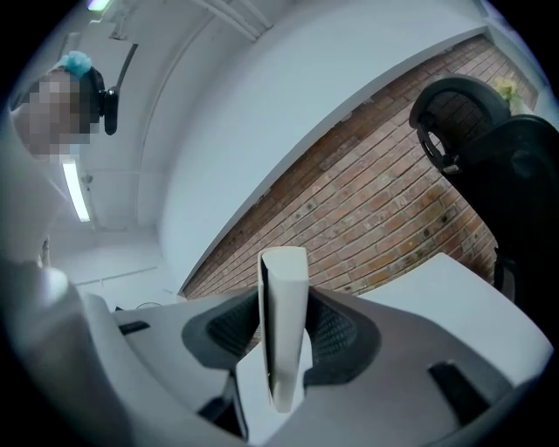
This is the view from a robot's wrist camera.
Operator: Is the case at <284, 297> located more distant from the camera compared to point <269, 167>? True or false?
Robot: False.
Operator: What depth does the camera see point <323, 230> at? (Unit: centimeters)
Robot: Approx. 66.3 cm.
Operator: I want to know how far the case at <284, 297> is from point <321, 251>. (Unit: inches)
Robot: Approx. 25.2 in.
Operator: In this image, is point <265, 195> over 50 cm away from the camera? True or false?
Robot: True.
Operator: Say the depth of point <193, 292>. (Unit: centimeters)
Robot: Approx. 186.1 cm.
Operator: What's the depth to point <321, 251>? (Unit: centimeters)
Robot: Approx. 67.5 cm.
